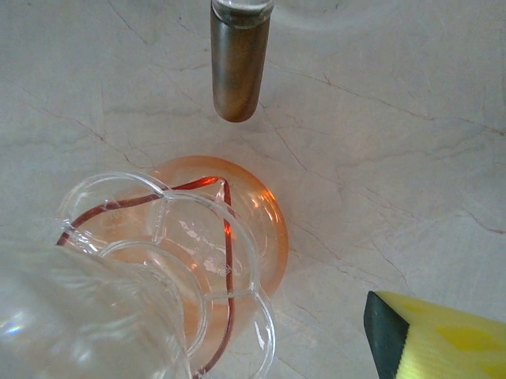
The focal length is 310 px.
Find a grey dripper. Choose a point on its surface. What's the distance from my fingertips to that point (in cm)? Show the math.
Where the fingertips would meet: pixel (254, 307), depth ~ 9.3 cm
Grey dripper: pixel (239, 21), depth ~ 9.7 cm
Forward = object depth - fingertip depth = 9.7 - 9.3 = 0.4 cm
Right of the fingertips ~ -0.4 cm
Down from the fingertips ~ -8.8 cm
Distance = sqrt(forward**2 + right**2 + down**2) = sqrt(0.4**2 + (-0.4)**2 + (-8.8)**2) = 8.8 cm
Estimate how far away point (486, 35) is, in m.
0.162
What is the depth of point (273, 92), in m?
0.183
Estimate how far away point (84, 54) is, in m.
0.200
